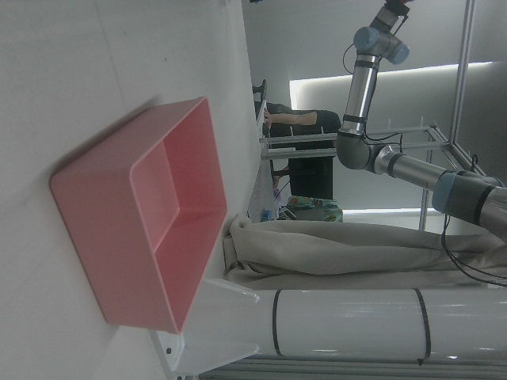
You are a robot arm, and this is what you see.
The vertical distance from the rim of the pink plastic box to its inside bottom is 9.9 cm.
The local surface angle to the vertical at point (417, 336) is 3°.
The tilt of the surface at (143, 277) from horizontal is 84°.
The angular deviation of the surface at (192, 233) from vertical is 1°.
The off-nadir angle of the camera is 80°.
